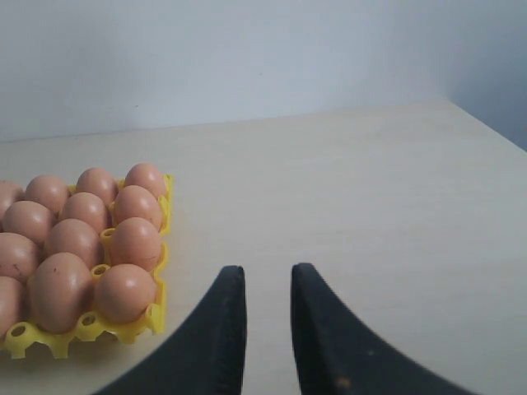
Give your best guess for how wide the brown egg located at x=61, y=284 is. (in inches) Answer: ~1.8 in.
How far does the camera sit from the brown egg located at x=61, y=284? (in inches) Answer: ~11.6 in.
